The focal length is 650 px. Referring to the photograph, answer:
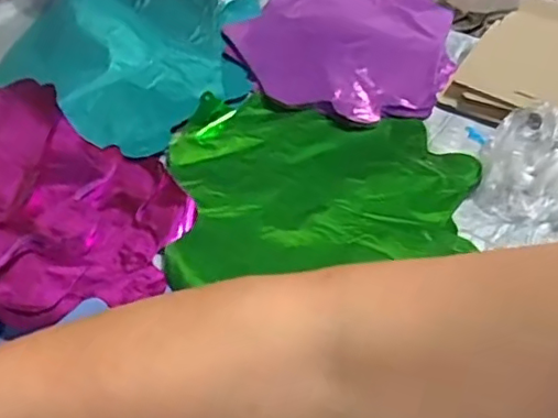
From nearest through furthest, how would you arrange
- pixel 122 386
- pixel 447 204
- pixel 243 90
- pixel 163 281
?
pixel 122 386
pixel 163 281
pixel 447 204
pixel 243 90

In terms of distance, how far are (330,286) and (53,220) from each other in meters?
0.308

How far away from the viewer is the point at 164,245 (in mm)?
493

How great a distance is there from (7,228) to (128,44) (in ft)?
0.783

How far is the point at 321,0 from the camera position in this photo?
72.6cm

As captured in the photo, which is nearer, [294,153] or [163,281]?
[163,281]

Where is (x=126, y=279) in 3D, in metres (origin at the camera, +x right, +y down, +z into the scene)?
(-0.110, 0.051, 0.467)

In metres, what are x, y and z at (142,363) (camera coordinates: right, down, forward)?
(-0.055, 0.062, 0.263)

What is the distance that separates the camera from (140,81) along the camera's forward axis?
62.6 cm

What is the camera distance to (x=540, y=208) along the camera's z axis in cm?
51.7

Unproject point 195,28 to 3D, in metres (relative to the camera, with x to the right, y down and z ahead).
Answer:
(-0.085, -0.184, 0.656)

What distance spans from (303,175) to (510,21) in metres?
1.538

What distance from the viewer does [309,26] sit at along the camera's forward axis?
0.703 metres

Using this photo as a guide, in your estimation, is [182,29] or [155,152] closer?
[155,152]

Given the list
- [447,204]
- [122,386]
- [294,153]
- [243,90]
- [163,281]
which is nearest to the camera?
[122,386]

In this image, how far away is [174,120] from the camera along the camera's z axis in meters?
0.593

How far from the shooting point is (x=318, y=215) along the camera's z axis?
51.1cm

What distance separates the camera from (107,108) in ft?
1.977

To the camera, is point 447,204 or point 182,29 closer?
point 447,204

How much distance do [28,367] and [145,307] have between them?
5.2cm

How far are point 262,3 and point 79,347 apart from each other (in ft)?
1.833

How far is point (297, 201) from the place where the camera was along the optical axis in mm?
525

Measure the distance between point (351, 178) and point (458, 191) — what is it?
0.282 feet
